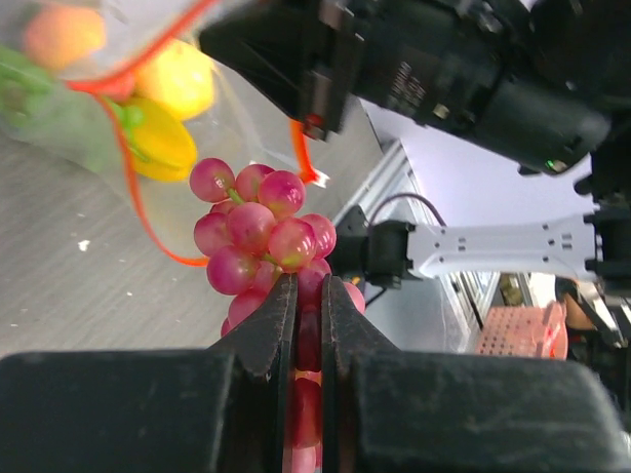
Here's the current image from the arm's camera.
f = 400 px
Report the point-to-point distance between point x=13, y=60 and point x=105, y=203. Report lengths in centimetres.
13.3 centimeters.
please estimate depth for point x=361, y=23
Report lengths in centimetres.
15.1 centimeters.
Which of the two, point x=258, y=184 or point x=13, y=60, is further from the camera?
Point x=13, y=60.
need distance point x=361, y=23 to point x=382, y=268
Report lengths in centimetres.
39.7 centimeters.
